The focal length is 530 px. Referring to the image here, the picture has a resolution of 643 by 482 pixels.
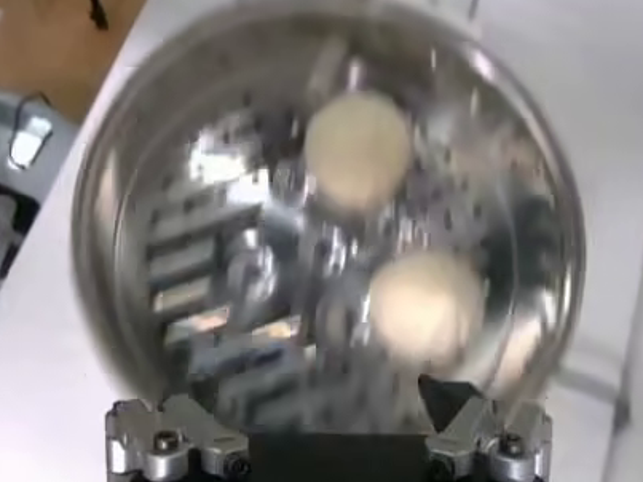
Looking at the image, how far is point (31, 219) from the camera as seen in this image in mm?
988

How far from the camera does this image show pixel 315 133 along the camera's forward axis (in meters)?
0.36

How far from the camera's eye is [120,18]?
4.769ft

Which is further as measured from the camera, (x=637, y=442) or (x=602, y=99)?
(x=602, y=99)

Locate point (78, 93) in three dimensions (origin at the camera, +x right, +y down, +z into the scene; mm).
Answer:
(-643, -389, 1383)

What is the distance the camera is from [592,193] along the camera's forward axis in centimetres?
58.3

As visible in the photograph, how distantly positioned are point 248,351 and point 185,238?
88mm

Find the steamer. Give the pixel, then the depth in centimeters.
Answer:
(101, 221), 31.2 centimeters

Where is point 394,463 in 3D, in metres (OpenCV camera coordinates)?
(0.021, 0.066, 0.154)

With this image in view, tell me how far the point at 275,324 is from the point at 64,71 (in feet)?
4.37

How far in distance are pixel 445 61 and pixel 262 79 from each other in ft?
0.43

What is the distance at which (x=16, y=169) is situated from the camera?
109.4 centimetres

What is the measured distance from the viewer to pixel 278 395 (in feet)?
1.12

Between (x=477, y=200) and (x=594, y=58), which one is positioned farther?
(x=594, y=58)

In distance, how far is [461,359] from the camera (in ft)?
1.13

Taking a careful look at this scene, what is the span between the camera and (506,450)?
15.3cm

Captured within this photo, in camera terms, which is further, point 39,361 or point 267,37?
point 39,361

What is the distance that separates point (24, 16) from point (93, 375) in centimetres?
134.6
